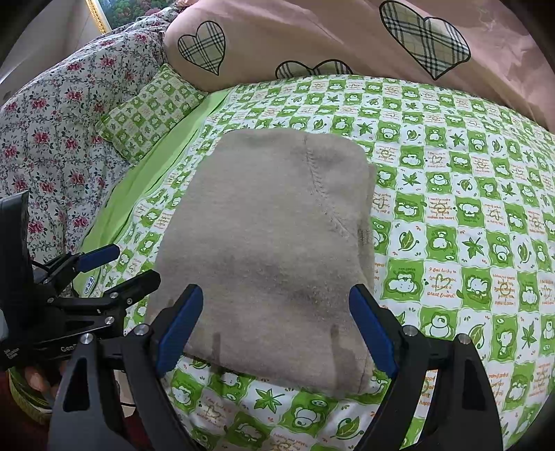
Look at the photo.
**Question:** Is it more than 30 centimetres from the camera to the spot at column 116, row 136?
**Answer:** Yes

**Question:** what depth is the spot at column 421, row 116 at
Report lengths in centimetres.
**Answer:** 26.8 centimetres

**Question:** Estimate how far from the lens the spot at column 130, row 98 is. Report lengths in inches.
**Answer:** 18.8 inches

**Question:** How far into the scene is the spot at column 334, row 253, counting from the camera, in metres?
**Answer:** 0.166 metres

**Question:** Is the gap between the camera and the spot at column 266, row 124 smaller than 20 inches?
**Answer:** Yes

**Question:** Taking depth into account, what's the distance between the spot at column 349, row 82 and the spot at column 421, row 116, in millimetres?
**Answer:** 176 millimetres

